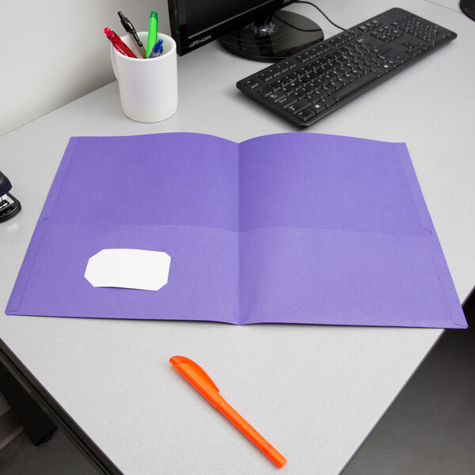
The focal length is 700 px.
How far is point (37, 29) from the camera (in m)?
0.928
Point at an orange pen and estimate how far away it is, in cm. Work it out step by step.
Pixel: (223, 405)
Endpoints: (174, 356), (283, 465)
Apparent size = sqrt((283 - 174)^2 + (465 - 356)^2) = 154 px
Actual size ≈ 15.7 cm
Depth = focal length * actual size / apparent size = 700 * 15.7 / 154 = 71.4 cm
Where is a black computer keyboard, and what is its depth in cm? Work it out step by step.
Pixel: (343, 66)
Endpoints: (258, 101), (442, 27)
Apparent size = sqrt((442 - 258)^2 + (101 - 27)^2) = 198 px
Actual size ≈ 30.0 cm
Depth = focal length * actual size / apparent size = 700 * 30.0 / 198 = 106.1 cm
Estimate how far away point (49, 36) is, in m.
0.946
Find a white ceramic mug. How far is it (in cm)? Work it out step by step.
Pixel: (147, 81)
Endpoints: (142, 32), (151, 121)
Apparent size = sqrt((151 - 142)^2 + (121 - 32)^2) = 89 px
Actual size ≈ 12.0 cm
Depth = focal length * actual size / apparent size = 700 * 12.0 / 89 = 94.4 cm
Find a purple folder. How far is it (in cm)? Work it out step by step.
Pixel: (244, 231)
Endpoints: (38, 222), (437, 241)
Apparent size = sqrt((437 - 38)^2 + (241 - 222)^2) = 399 px
Actual size ≈ 47.5 cm
Depth = focal length * actual size / apparent size = 700 * 47.5 / 399 = 83.3 cm
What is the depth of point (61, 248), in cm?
80.6
